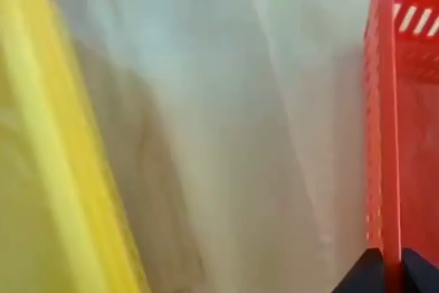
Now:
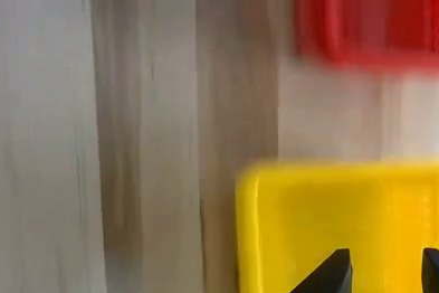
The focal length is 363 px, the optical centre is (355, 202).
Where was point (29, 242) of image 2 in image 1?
out of view
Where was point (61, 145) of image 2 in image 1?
out of view
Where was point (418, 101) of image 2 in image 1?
out of view
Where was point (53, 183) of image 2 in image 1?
out of view
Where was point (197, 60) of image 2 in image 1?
out of view
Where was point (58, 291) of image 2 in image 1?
out of view
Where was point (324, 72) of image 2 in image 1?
out of view
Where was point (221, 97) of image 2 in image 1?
out of view
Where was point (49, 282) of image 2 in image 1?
out of view
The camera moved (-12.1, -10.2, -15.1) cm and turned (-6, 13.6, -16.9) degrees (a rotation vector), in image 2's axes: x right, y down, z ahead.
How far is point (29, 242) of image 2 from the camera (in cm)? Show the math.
Match in image 1: out of view, so can't triangulate
Estimated depth ~ 15.8 cm
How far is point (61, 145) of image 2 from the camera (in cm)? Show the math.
Match in image 1: out of view, so can't triangulate
Estimated depth ~ 16.1 cm
